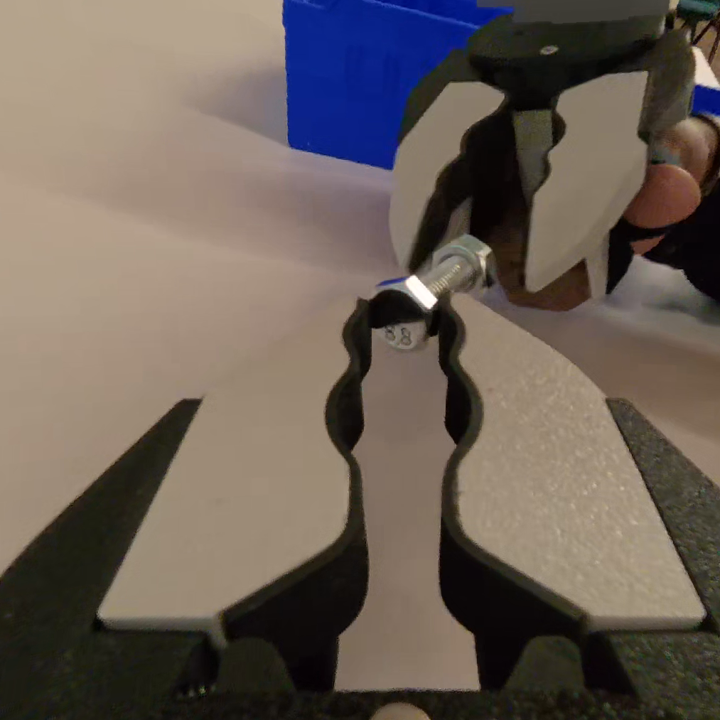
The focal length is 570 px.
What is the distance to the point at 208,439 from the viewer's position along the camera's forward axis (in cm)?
9.0

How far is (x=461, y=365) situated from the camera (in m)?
0.103

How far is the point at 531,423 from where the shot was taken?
0.090 metres

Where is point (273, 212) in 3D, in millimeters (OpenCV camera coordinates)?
(-48, -85, 334)

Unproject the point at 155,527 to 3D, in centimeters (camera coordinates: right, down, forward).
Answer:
(-2.6, 2.1, 7.6)

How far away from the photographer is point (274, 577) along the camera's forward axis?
0.069 metres

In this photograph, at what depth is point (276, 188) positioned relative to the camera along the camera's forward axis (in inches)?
13.93

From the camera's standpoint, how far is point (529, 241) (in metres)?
0.145

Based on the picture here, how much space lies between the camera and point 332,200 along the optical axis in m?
0.355

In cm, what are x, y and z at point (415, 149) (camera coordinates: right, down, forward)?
(1.9, -6.9, 18.7)

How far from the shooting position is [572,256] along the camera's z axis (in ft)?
0.475

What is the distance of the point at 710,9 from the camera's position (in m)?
3.207
